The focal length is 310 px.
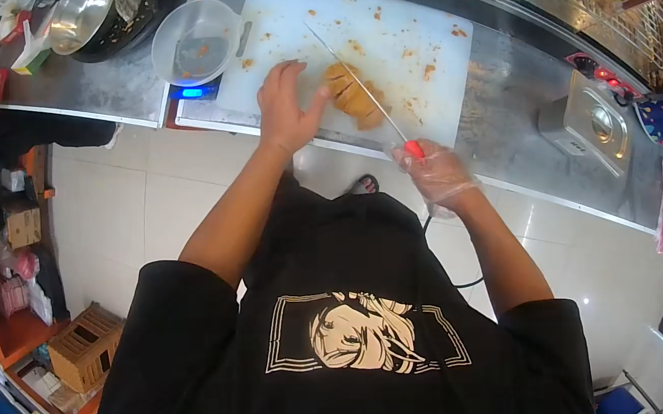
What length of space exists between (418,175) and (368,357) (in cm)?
28.2

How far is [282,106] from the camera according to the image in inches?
17.24

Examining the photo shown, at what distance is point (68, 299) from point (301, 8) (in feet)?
7.884

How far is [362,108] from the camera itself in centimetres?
50.8

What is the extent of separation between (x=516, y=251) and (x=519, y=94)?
0.322m

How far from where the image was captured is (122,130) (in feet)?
4.425

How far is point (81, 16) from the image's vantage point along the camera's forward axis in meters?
0.439

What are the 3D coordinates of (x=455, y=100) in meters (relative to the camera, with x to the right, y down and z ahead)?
(0.225, -0.188, 0.506)

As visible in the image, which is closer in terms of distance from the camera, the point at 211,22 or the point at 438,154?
the point at 438,154

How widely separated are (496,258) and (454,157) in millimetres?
153

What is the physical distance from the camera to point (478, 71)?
50.2 centimetres

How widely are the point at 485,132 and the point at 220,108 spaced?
50.1cm

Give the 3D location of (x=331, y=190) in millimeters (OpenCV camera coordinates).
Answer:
(2, -73, 1417)

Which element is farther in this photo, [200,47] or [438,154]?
[200,47]

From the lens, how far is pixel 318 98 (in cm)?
43.9

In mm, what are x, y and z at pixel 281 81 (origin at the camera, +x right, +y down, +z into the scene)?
(-73, -188, 439)

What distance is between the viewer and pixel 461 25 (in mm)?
481

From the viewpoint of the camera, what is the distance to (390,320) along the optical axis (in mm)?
266

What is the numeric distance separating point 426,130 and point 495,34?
0.862 ft

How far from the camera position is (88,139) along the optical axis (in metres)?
1.174
